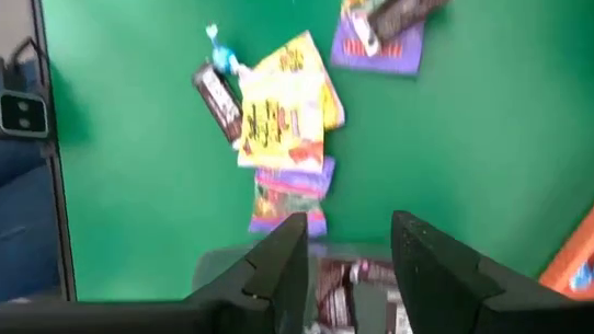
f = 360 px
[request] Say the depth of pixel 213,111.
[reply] 33 cm
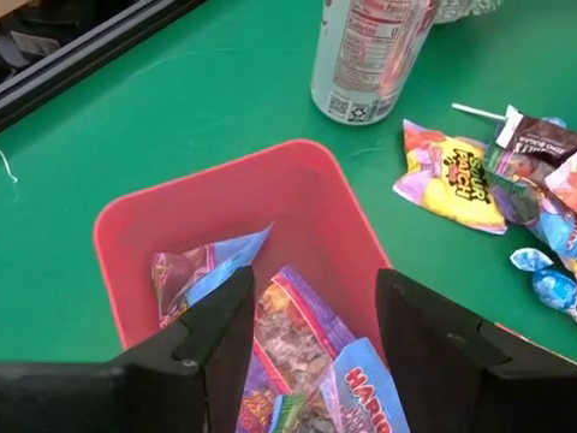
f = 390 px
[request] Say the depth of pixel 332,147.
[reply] 29 cm
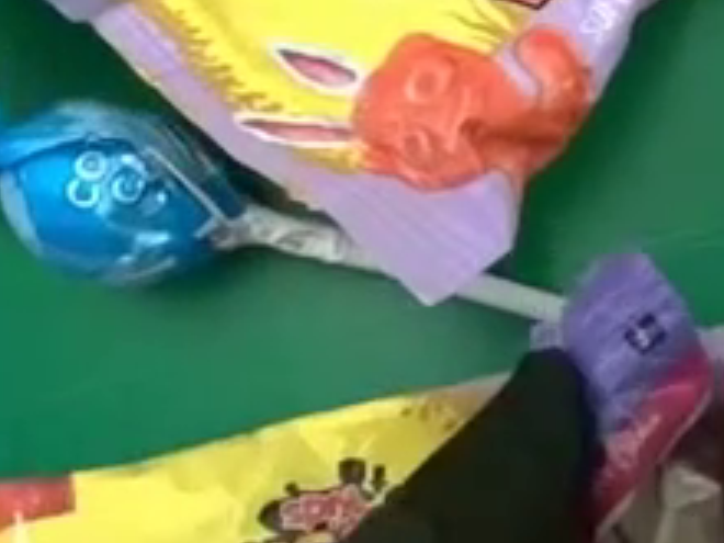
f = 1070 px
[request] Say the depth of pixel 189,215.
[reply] 11 cm
